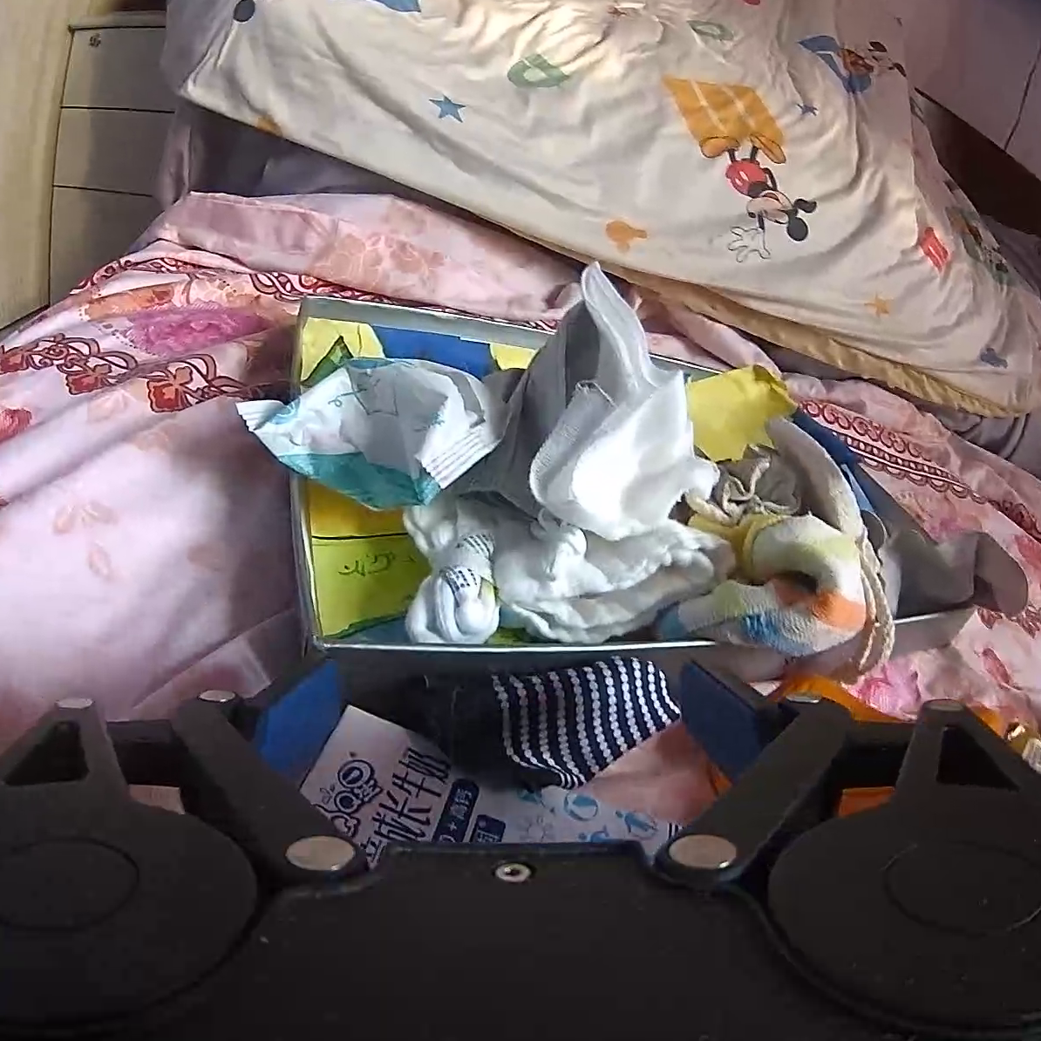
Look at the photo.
Work out how far the white cloth is from the camera's viewpoint.
Answer: approximately 218 mm
how long is the crumpled wipe packet
Answer: approximately 86 mm
How far away does the milk carton sit from the point where this was shot?
Answer: approximately 145 mm
From where this photo was taken, how far away is the navy-and-white striped sock?
Answer: approximately 175 mm
I'd like to know the distance between the crumpled wipe packet near x=367, y=432 and the milk carton near x=402, y=798.
Answer: approximately 124 mm
Depth reading at the Mickey Mouse pillow?
Answer: approximately 481 mm
